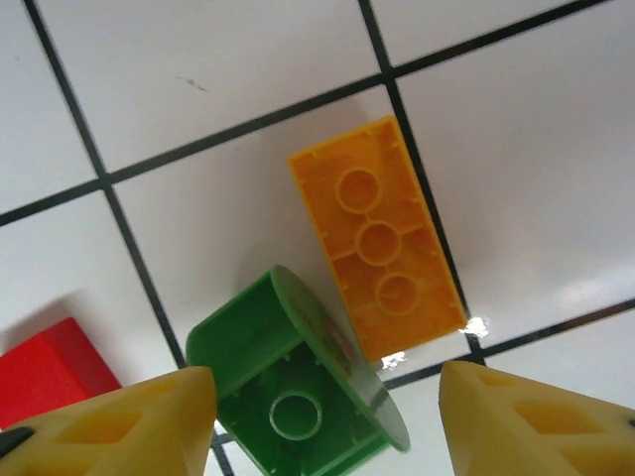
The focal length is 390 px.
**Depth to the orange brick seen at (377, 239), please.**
The orange brick seen at (377, 239) sits 11.2 cm from the camera.

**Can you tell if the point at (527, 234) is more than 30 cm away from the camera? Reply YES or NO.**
NO.

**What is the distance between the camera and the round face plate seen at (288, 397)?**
The depth of the round face plate seen at (288, 397) is 9.8 cm.

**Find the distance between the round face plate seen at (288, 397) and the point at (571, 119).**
The real-world distance between the round face plate seen at (288, 397) and the point at (571, 119) is approximately 12.3 cm.

